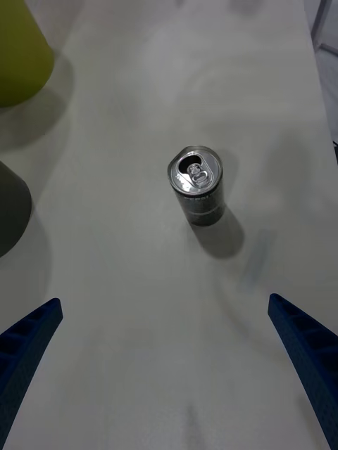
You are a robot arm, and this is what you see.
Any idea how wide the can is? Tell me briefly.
47 millimetres wide.

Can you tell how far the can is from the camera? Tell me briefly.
About 262 millimetres.

